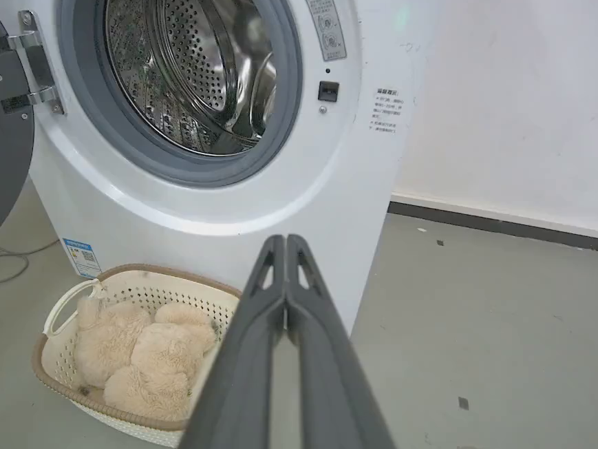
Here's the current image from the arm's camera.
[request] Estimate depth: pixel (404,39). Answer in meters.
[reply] 0.337 m
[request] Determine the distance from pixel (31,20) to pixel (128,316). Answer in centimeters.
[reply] 45.4 cm
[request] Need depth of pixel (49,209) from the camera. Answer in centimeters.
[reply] 61.3 cm
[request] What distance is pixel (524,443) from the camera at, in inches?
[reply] 22.0 in
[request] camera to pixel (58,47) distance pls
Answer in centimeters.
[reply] 44.1 cm
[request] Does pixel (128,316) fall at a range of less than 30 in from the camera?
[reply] yes
